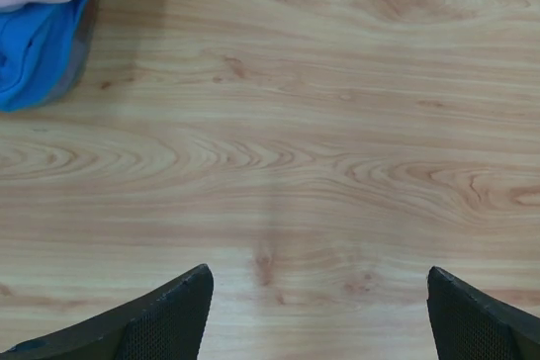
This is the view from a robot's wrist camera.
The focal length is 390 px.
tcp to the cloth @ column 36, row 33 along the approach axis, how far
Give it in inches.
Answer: I'd say 6.0 inches.
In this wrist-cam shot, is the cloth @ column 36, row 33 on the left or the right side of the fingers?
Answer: The cloth @ column 36, row 33? left.
